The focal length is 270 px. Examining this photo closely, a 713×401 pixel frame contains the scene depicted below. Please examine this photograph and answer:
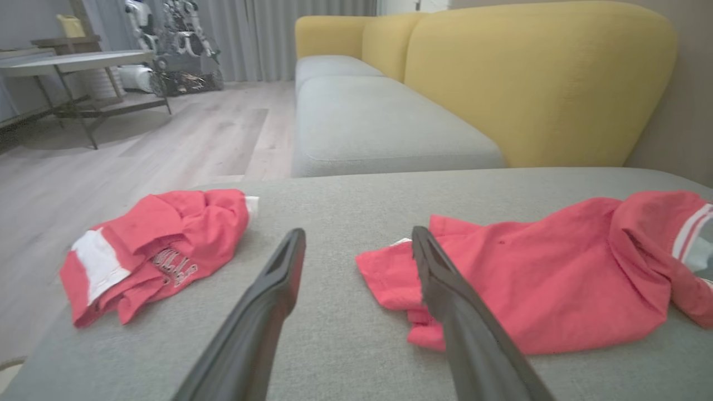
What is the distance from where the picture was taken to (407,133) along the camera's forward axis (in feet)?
2.380

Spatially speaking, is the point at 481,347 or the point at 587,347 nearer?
the point at 481,347

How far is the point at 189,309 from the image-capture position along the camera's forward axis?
25.5cm

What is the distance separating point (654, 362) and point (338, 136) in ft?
2.177

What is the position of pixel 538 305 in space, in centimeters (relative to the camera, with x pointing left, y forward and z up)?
(-16.1, 23.7, -8.3)

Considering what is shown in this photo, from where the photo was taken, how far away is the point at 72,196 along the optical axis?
3.606 feet

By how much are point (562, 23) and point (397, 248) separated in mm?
715

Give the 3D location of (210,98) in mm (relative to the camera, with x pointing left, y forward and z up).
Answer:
(1398, 2566, 1086)

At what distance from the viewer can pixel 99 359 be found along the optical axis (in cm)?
21.9

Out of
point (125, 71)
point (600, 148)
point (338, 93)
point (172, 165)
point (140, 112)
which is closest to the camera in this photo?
point (600, 148)

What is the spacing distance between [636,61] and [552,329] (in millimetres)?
703

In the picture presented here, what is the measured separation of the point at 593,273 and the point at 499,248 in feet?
0.306

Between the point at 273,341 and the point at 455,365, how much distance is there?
0.047 m

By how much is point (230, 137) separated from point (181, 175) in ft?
1.703

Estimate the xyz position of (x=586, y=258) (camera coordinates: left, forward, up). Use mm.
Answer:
(-243, 279, -49)

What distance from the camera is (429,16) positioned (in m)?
1.327

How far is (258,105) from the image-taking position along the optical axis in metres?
2.362

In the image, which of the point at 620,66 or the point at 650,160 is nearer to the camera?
the point at 620,66

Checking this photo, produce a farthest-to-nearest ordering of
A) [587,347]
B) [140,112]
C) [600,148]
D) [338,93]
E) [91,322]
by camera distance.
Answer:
[140,112], [338,93], [600,148], [91,322], [587,347]

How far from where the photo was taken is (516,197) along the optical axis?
0.413m

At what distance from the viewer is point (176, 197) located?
359mm

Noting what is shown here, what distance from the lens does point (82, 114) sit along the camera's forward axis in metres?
1.785

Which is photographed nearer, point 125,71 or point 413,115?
point 413,115
